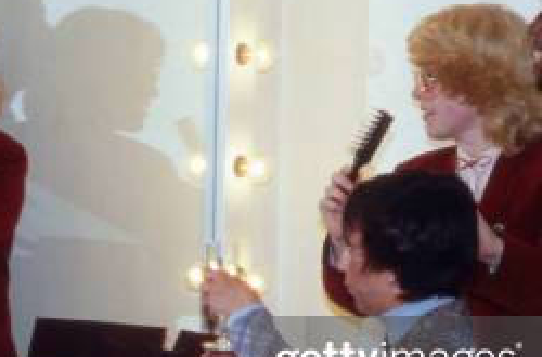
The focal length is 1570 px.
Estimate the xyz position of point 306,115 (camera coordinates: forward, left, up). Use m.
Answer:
(3.71, -0.08, 0.15)

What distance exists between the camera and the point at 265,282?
3.71 meters

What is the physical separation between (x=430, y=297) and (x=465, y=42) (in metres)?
1.11

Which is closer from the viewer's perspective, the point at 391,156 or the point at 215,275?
the point at 215,275

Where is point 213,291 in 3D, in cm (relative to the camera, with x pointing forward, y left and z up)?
(225, 8, -16)

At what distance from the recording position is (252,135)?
11.7 feet

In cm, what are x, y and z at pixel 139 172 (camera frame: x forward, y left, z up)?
(312, 26, 1)

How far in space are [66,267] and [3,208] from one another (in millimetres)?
217

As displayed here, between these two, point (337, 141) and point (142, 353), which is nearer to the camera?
point (142, 353)

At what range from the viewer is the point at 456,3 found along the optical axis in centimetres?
344

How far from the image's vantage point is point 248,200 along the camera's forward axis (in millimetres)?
3516

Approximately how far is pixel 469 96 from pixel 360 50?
0.63 meters

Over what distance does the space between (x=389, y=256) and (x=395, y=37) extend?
1513 mm

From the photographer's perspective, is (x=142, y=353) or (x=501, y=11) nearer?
(x=142, y=353)

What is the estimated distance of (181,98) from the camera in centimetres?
327

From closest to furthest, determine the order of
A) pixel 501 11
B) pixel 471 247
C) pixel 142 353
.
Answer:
1. pixel 471 247
2. pixel 142 353
3. pixel 501 11

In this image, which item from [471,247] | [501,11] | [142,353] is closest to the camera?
[471,247]

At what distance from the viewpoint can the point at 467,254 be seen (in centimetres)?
215

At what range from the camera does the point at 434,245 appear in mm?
2112

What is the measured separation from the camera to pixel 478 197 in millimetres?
2935

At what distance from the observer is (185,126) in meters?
3.29

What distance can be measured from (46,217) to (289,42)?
1.09 meters

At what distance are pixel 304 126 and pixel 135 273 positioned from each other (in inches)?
29.0
